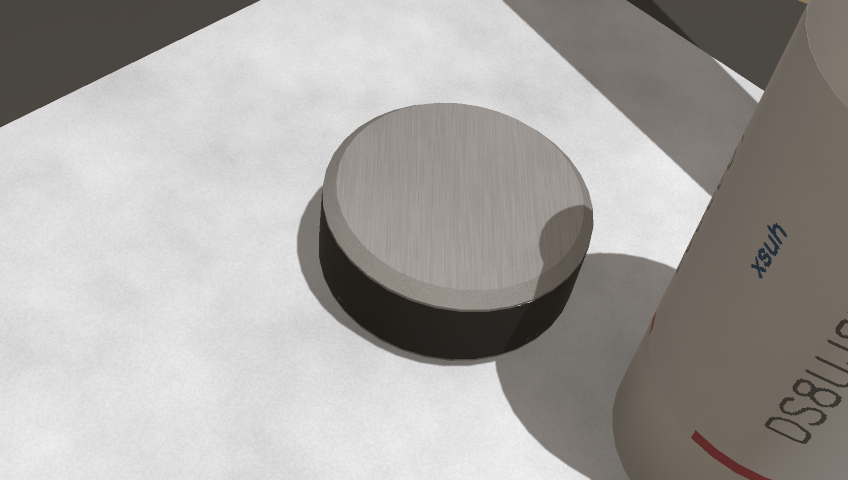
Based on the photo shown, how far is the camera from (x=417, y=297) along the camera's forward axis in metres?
0.303

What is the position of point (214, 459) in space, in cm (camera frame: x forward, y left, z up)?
(29.8, 5.9, -6.2)

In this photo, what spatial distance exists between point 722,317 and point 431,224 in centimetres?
9.9

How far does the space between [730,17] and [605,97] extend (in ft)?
0.283

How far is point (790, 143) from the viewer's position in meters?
0.212

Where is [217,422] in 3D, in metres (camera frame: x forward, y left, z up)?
(0.306, 0.060, -0.053)

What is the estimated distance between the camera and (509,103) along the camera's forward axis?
406 mm

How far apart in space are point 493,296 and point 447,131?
0.065m

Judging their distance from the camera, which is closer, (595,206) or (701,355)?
(701,355)

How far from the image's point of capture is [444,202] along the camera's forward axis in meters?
0.323

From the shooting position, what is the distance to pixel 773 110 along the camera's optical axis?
0.720 feet

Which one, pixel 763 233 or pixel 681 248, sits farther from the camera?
pixel 681 248

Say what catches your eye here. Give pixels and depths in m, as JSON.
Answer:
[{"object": "can", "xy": [452, 230], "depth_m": 0.316}]

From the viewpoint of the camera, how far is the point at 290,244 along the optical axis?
350mm

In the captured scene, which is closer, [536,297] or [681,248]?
[536,297]

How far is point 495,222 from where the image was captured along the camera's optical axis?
320 millimetres

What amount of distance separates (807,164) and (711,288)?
50 millimetres

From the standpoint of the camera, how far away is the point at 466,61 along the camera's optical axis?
41.8 centimetres
